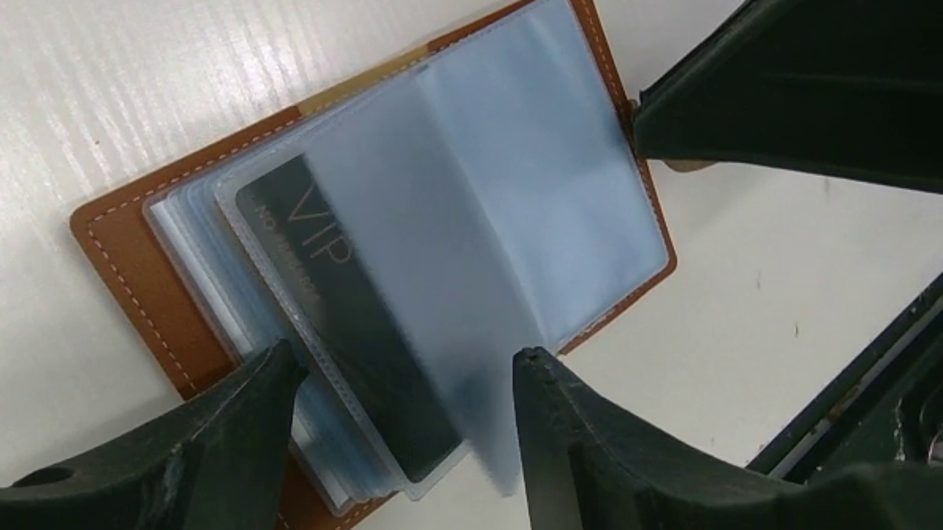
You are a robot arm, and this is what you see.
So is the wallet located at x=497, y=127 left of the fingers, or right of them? right
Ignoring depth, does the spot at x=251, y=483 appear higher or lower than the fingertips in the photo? lower
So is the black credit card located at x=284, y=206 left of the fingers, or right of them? left
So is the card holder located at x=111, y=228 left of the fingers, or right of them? left
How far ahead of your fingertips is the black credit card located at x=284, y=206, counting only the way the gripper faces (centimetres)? 2.3 centimetres
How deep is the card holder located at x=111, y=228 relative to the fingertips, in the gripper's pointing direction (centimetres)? 1.5 centimetres
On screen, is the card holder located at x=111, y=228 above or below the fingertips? above
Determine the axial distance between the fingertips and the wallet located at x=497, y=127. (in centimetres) 6.0 centimetres
